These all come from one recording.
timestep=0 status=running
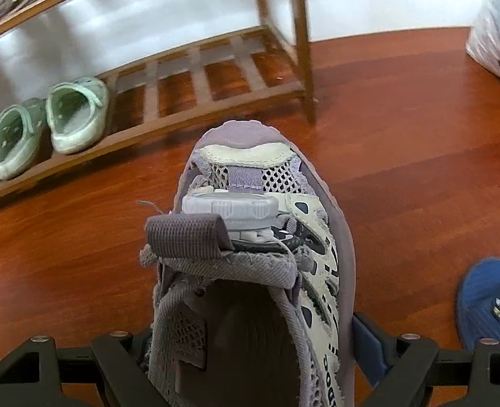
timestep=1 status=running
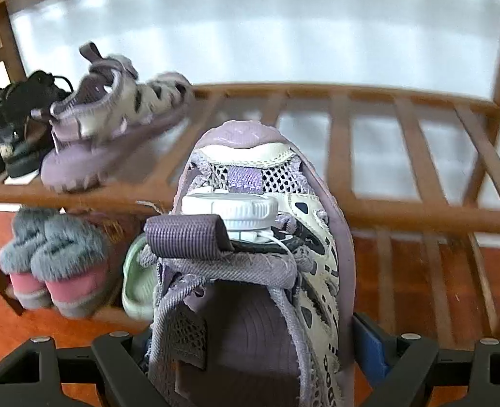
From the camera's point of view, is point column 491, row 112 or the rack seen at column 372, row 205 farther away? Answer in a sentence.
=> Point column 491, row 112 is more distant.
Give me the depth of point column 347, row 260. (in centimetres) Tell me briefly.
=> Maybe 13.0 centimetres.
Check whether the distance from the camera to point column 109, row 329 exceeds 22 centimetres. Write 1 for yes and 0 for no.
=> 1
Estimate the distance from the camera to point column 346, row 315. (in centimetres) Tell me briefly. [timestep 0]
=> Around 11.7 centimetres.
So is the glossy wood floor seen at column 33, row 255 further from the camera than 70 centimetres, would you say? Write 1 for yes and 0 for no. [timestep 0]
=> 0
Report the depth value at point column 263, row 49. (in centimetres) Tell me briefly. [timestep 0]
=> Around 60.3 centimetres.
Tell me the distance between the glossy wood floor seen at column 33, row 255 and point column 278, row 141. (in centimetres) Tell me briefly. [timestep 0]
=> Close to 39.1 centimetres.
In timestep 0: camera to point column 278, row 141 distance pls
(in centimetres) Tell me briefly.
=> Estimated at 15.3 centimetres.
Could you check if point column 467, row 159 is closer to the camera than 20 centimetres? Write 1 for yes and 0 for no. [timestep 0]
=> 0
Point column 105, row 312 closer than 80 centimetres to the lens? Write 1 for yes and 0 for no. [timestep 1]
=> 1
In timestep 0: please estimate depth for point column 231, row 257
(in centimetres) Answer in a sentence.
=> Point column 231, row 257 sits about 9.4 centimetres away.
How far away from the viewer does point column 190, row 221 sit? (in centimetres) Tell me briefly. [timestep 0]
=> Close to 8.4 centimetres.
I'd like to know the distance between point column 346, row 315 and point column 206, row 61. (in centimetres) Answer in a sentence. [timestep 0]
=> The distance is about 56.6 centimetres.
